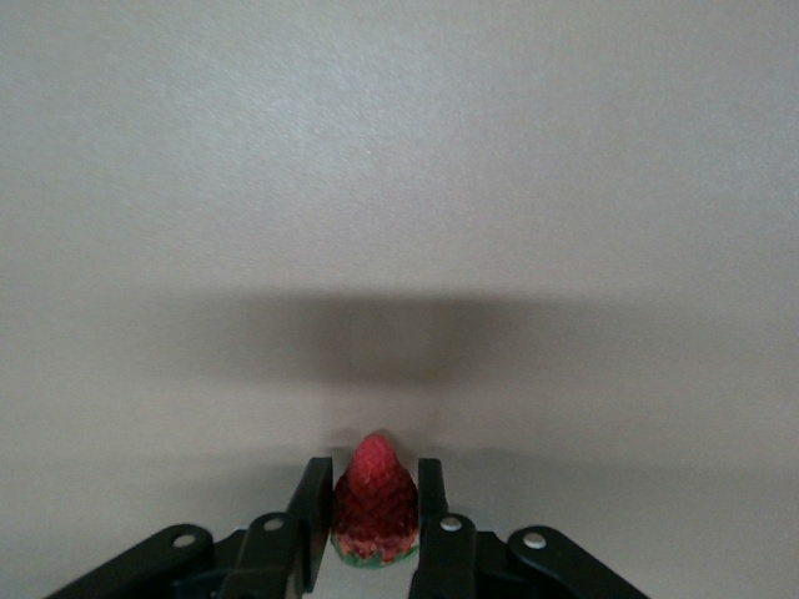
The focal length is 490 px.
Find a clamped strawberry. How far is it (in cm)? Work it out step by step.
Position in the image: (372, 506)
Edge pixels: (375, 433), (375, 565)
Apparent size = 565 - 433 = 132 px
Real size ≈ 3.9 cm
Depth = focal length * real size / apparent size = 490 * 3.9 / 132 = 14.5 cm
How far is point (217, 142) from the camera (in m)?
0.15
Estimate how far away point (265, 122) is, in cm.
14.9
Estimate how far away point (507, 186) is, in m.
0.15
